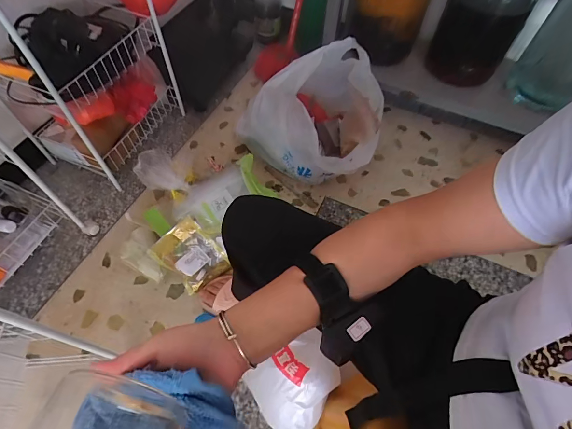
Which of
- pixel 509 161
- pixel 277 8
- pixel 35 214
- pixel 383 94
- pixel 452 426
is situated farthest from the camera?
pixel 277 8

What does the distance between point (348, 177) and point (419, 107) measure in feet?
1.853

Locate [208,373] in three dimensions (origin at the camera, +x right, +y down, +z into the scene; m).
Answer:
(-0.069, 0.142, 0.301)

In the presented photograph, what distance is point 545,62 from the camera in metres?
1.031

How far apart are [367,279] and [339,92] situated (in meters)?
0.921

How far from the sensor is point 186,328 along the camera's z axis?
12.27 inches

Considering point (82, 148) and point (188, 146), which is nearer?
point (82, 148)

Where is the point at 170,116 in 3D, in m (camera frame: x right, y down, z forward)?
(-0.421, -0.360, 1.223)

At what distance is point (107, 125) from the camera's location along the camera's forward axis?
38.07 inches

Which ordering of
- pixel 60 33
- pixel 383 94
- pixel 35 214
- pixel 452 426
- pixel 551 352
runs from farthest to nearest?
1. pixel 383 94
2. pixel 35 214
3. pixel 60 33
4. pixel 452 426
5. pixel 551 352

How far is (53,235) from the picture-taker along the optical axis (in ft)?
3.096

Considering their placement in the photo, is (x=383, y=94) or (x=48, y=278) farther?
(x=383, y=94)

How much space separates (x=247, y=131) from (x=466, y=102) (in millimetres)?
781

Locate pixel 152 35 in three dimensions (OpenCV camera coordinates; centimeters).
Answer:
(-38.6, -51.7, 96.6)

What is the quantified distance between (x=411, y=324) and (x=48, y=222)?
2.907ft

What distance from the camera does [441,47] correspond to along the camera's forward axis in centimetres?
108.2

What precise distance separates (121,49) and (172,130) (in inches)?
14.83

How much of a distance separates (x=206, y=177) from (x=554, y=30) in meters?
1.073

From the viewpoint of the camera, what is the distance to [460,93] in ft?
3.860

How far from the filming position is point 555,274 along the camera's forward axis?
22.3 cm

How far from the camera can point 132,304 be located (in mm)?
843

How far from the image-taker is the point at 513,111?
120.4 centimetres
